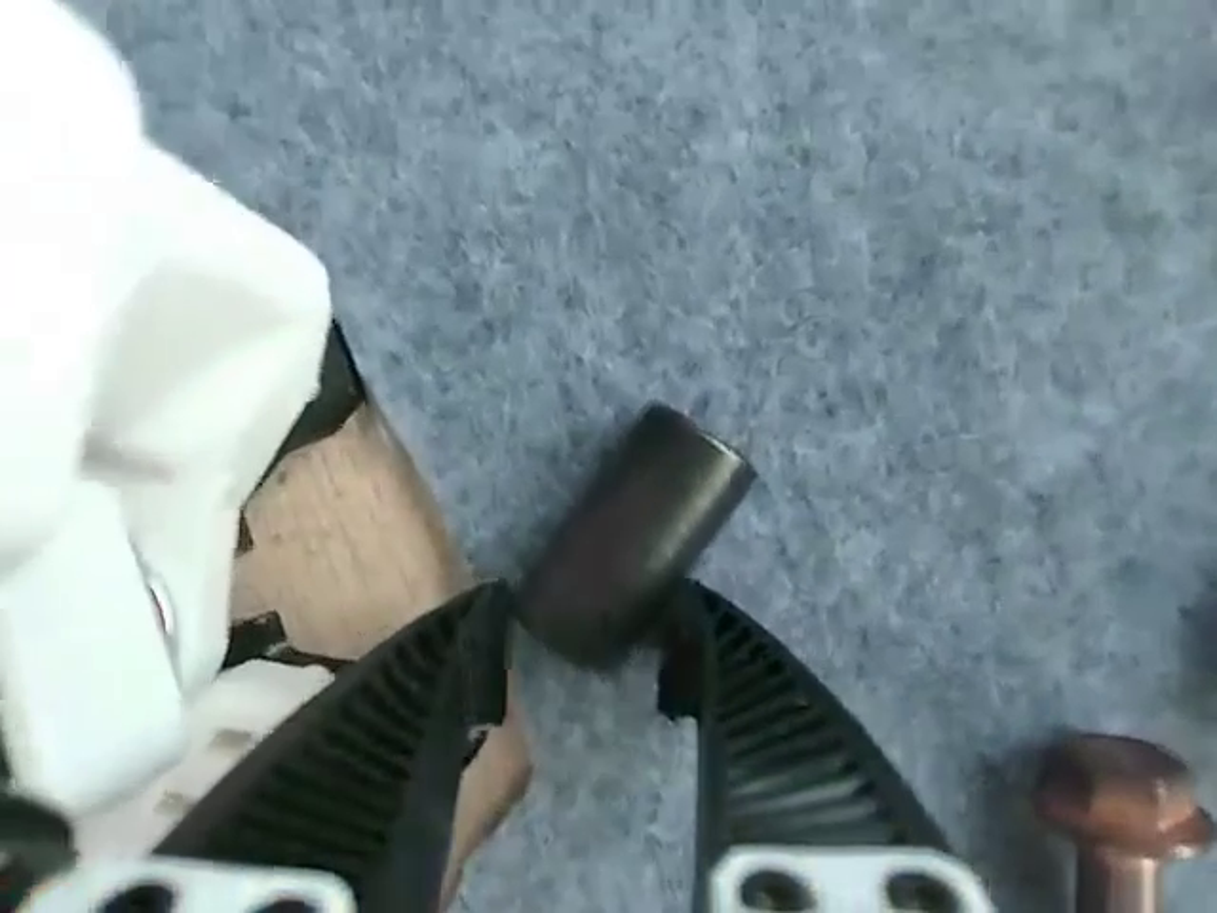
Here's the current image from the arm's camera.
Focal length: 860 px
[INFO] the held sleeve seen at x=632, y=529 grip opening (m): 0.019
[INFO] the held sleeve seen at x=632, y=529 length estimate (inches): 1.5
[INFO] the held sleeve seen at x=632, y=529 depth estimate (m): 0.123
